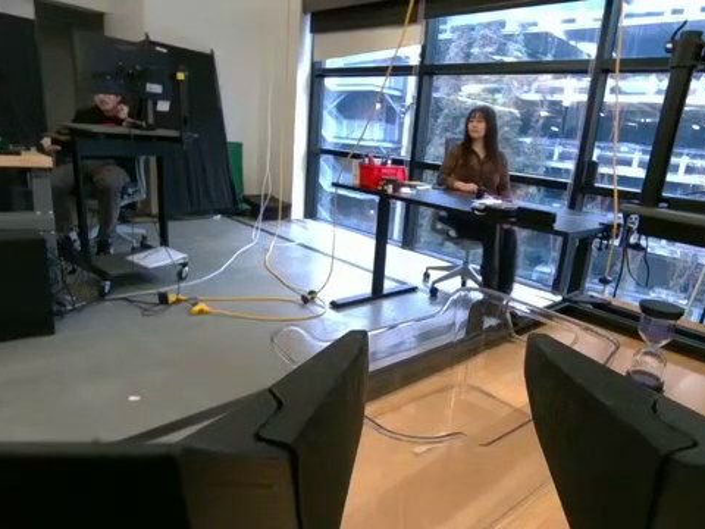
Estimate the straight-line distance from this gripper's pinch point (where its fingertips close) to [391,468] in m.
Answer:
0.302

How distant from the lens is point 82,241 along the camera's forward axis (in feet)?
10.418

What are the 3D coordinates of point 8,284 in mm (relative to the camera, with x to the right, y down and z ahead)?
(-1563, 92, 2323)

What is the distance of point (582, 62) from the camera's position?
10.291ft

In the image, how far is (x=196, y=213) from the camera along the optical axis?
5.077 m

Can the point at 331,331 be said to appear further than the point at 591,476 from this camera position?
Yes

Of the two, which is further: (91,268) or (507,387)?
(91,268)

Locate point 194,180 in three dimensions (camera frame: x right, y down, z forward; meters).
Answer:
(-1.568, -0.848, 4.960)

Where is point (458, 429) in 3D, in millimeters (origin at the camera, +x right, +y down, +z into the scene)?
(98, 151, 425)

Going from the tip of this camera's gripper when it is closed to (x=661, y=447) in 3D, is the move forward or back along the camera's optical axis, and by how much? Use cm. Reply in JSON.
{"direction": "back", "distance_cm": 5.3}

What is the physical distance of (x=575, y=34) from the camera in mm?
3150

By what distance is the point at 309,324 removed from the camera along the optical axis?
2820 mm

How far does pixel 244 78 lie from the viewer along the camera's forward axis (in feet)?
16.432

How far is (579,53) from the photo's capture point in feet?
10.311

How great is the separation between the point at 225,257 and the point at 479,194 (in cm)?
224.5

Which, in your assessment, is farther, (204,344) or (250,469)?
(204,344)

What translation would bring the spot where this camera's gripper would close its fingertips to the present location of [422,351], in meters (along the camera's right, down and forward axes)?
(0.060, 0.080, 0.433)

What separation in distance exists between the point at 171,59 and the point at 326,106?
2166mm

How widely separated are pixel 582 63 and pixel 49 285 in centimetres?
346.4

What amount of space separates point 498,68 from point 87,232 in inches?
123.02

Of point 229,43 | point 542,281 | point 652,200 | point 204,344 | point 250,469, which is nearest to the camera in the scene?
point 250,469

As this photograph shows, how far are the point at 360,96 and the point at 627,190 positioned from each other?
263.3 cm

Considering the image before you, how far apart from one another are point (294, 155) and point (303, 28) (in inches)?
49.32

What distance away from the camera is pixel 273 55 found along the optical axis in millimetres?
4983

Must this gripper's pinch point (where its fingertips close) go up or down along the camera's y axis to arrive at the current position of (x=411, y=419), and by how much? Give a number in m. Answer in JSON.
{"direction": "down", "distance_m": 0.124}

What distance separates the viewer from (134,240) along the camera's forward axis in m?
3.696

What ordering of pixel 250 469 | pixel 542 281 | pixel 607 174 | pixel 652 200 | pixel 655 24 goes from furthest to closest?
pixel 542 281 → pixel 607 174 → pixel 655 24 → pixel 652 200 → pixel 250 469
